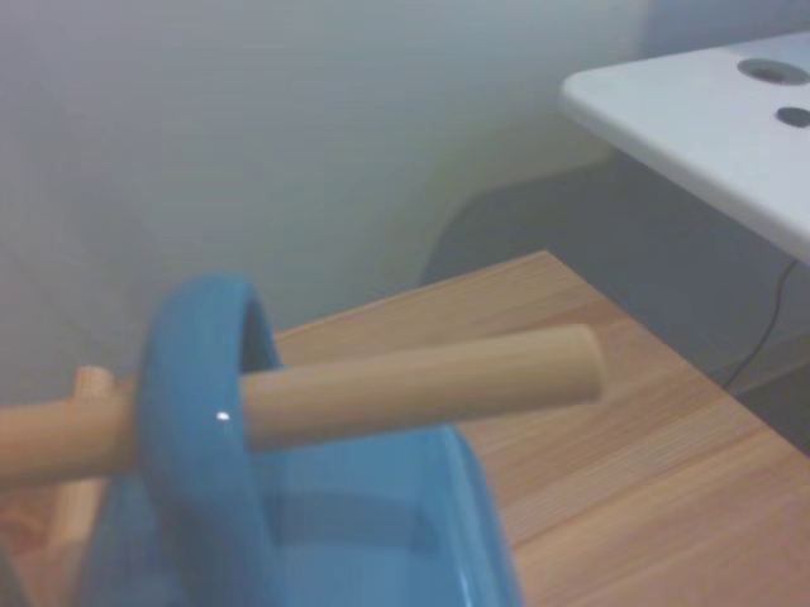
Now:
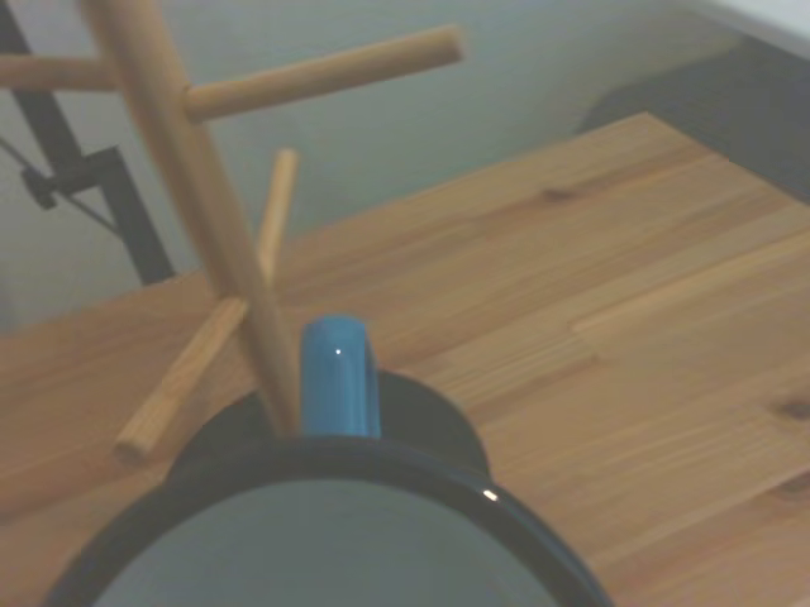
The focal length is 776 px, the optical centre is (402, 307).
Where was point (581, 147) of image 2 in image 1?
[473, 292]
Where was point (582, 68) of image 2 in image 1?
[451, 171]
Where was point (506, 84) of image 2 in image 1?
[371, 179]
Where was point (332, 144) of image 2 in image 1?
[161, 229]
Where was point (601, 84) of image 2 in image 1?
[469, 188]
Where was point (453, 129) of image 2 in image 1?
[308, 222]
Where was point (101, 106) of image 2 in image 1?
out of view
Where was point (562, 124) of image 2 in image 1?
[425, 226]
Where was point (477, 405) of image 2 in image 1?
out of view
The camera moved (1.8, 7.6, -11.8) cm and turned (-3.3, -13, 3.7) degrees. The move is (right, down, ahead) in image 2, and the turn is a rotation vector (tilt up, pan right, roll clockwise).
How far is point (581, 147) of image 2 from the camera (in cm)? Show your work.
Match in image 1: (473, 292)
Lens distortion: small
With the camera's turn undone = (473, 292) rotated by (3.3, 13, -3.7) degrees = (655, 235)
Disparity in y = 235 - 147 = 88 px
Pixels from centre = 235 - 307 = -72 px
Depth = (focal length * move down - pixels from centre * move ahead) / disparity = (776 * 7.6 - (-72) * (-11.8)) / 88 = (5897.6 - 849.6) / 88 = 5048 / 88 = 57.4 cm
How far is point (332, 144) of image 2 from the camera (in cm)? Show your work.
Match in image 1: (161, 229)
Lens distortion: small
With the camera's turn undone = (161, 229) rotated by (3.3, 13, -3.7) degrees = (338, 197)
Disparity in y = 197 - 144 = 53 px
Pixels from centre = 197 - 307 = -110 px
Depth = (focal length * move down - pixels from centre * move ahead) / disparity = (776 * 7.6 - (-110) * (-11.8)) / 53 = (5897.6 - 1298) / 53 = 4599.6 / 53 = 86.8 cm
